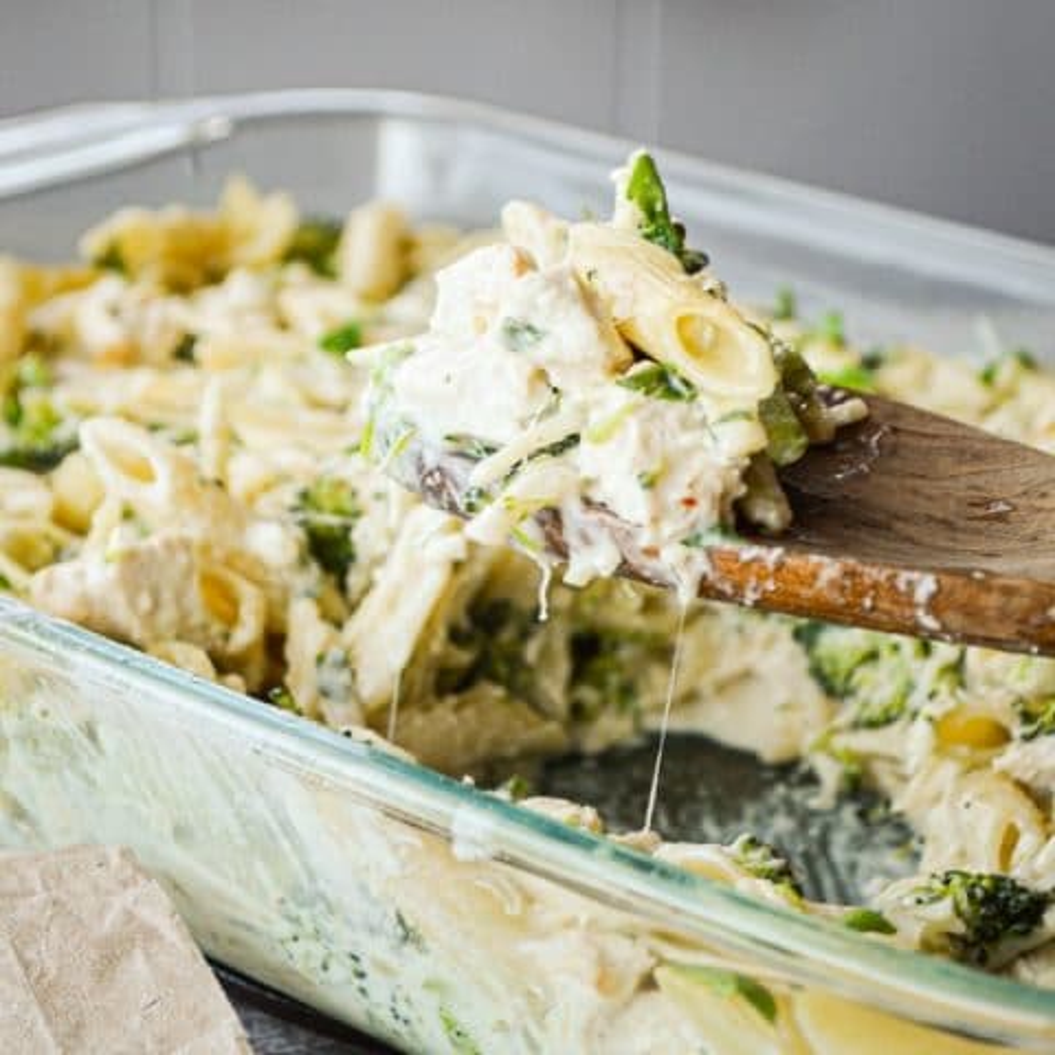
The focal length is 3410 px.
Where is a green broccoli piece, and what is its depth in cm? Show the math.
Position in the image: (862, 671)
Endpoints: (794, 629), (908, 700)
Size in pixels = sqrt((908 - 794)^2 + (700 - 629)^2) = 134 px
Real size: about 3.0 cm
Distance from the camera = focal length * real size / size in pixels = 3410 * 3.0 / 134 = 76.3 cm
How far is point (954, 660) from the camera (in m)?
0.74
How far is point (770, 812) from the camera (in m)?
0.75
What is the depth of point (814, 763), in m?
0.77
